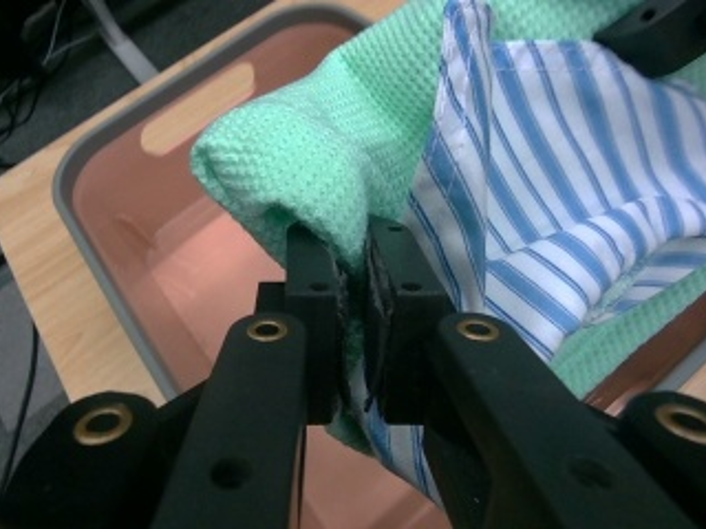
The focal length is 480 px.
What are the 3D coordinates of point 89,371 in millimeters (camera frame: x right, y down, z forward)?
(-161, 66, 279)

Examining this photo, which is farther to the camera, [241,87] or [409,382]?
[241,87]

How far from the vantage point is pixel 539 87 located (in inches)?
4.98

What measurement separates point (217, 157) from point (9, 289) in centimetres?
133.4

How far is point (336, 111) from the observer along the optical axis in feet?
0.38

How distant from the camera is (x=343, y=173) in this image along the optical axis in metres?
0.10

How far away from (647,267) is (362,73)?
9.6 centimetres

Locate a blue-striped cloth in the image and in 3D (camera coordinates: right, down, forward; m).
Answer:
[592, 188], at (0.063, -0.020, 0.132)

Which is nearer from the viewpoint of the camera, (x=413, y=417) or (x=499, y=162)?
(x=413, y=417)

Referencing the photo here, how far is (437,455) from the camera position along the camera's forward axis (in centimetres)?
8.2

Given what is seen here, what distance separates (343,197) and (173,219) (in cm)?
25.2

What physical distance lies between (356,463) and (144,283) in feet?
0.50

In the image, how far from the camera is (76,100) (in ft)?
4.75

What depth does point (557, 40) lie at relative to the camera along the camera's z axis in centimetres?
12.4

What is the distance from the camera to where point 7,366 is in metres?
1.03

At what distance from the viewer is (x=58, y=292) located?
310mm

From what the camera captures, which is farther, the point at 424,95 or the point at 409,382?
the point at 424,95

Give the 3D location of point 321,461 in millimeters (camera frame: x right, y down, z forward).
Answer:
(-16, 98, 236)
